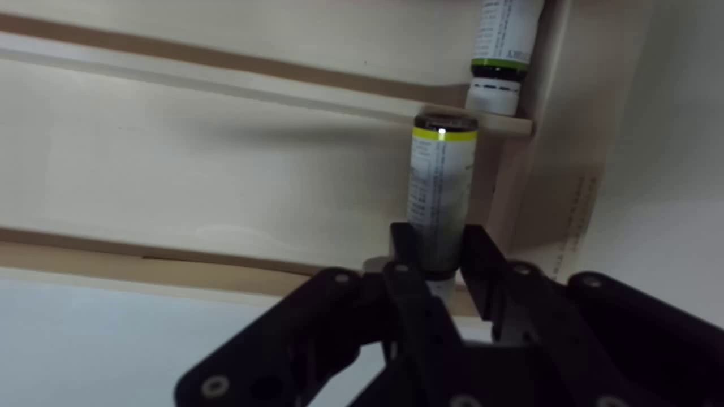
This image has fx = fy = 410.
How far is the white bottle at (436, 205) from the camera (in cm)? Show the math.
Actual size ≈ 2.3 cm
Opposite edges: (407, 203), (467, 209)
Size in pixels = √((467 - 407)² + (209 - 203)²) = 60 px
Distance = focal length · actual size / size in pixels = 410 · 2.3 / 60 = 15.7 cm
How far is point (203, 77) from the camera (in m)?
0.163
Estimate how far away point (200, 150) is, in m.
0.186
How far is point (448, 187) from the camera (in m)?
0.153
